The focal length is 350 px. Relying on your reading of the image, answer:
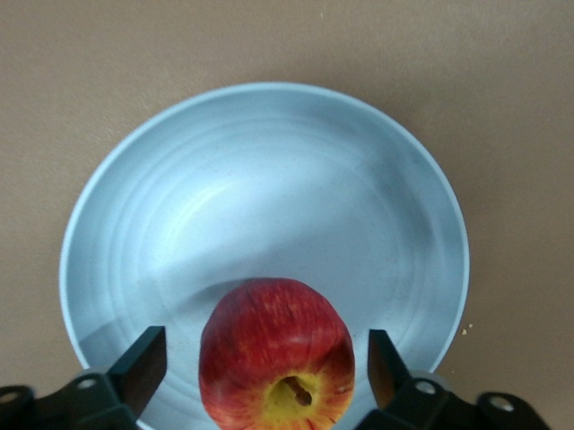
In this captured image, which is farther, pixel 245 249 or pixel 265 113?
pixel 245 249

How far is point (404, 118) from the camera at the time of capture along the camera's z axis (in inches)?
7.23

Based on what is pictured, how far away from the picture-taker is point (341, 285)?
19.5 cm

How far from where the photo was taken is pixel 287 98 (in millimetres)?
154

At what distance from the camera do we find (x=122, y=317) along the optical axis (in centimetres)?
17.8

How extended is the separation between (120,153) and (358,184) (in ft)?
0.37

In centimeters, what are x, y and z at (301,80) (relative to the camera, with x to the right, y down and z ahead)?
(0.6, -6.9, 17.3)

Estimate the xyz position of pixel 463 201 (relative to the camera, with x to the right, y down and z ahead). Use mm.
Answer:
(100, -10, 199)

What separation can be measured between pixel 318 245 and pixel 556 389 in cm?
20.6

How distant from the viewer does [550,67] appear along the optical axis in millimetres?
185

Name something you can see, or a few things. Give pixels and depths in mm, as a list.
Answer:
- apple (277, 354): 133 mm

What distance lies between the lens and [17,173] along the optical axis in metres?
0.17

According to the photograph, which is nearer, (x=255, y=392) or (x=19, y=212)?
(x=255, y=392)

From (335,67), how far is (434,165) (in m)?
0.07

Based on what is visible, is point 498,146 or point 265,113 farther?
point 498,146

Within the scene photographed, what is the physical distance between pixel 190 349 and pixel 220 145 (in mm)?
115

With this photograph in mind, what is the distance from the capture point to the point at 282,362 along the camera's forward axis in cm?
13.4

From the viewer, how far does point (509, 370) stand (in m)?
0.23
